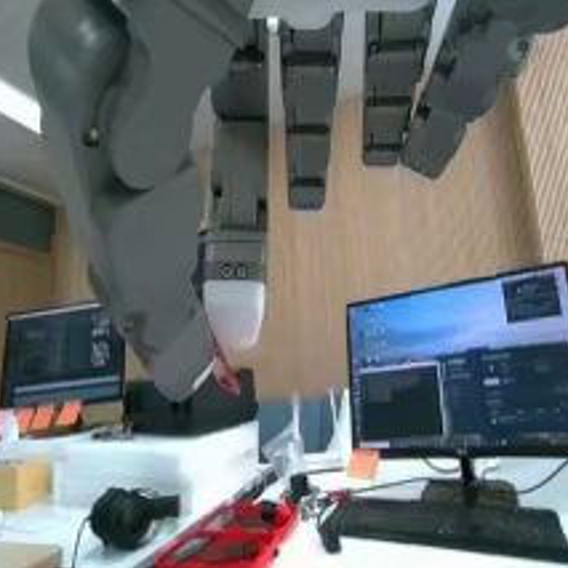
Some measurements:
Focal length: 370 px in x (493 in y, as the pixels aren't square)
The camera sees point <97, 318> at a depth of 155 centimetres.
Point <342, 270> is at a depth of 285 centimetres.
The camera is separated from point <537, 60> by 228 centimetres.
